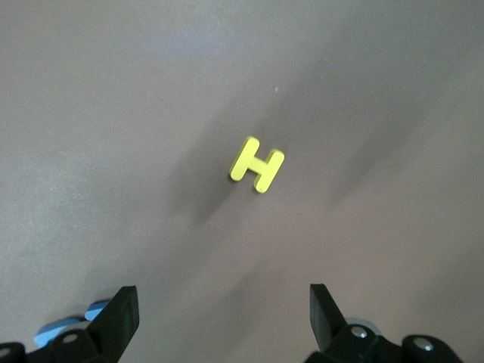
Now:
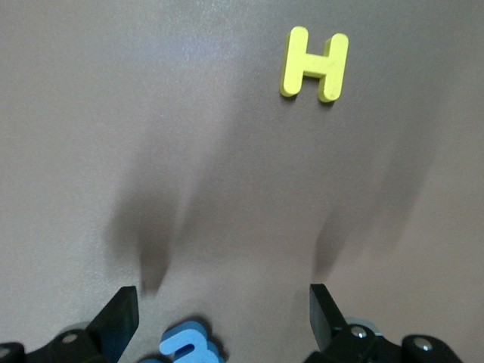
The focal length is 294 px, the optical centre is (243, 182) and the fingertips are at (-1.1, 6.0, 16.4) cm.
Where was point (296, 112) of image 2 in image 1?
[235, 190]
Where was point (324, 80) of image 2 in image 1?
[259, 177]
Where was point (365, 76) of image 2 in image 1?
[289, 181]
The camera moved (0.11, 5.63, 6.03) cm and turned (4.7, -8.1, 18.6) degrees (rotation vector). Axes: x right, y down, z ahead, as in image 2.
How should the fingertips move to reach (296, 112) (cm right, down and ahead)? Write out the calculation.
In image 1: (235, 190)
Lens distortion: small
Without the rotation = (235, 190) rotated by (-4.7, 8.1, -18.6) degrees = (283, 209)
Shift in y = 209 − 112 = 97 px
Pixels from centre = 209 − 182 = 27 px
Depth = (focal length × move down − pixels from centre × move ahead) / shift = (294 × 5.63 − 27 × 6.03) / 97 = (1655.22 − 162.81) / 97 = 1492.41 / 97 = 15.4 cm
Right of the camera = (x − centre x) × depth / focal length = (296 − 243) × 15.4 / 294 = 2.8 cm
Down from the camera = (y − centre y) × depth / focal length = (112 − 182) × 15.4 / 294 = -3.7 cm
Offset = (right, down, depth) − fingertips = (2.8, -3.7, 15.4) − (-1.1, 6.0, 16.4) = (3.9, -9.7, -1.0) cm
Is that point where the fingertips would close? no
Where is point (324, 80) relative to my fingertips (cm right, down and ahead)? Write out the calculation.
In image 1: (259, 177)
Lens distortion: small
Without the rotation = (259, 177) rotated by (-4.7, 8.1, -18.6) degrees = (302, 189)
Shift in y = 189 − 80 = 109 px
Pixels from centre = 189 − 182 = 7 px
Depth = (focal length × move down − pixels from centre × move ahead) / shift = (294 × 5.63 − 7 × 6.03) / 109 = (1655.22 − 42.21) / 109 = 1613.01 / 109 = 14.8 cm
Right of the camera = (x − centre x) × depth / focal length = (324 − 243) × 14.8 / 294 = 4.1 cm
Down from the camera = (y − centre y) × depth / focal length = (80 − 182) × 14.8 / 294 = -5.1 cm
Offset = (right, down, depth) − fingertips = (4.1, -5.1, 14.8) − (-1.1, 6.0, 16.4) = (5.2, -11.1, -1.6) cm
Is that point where the fingertips would close? no
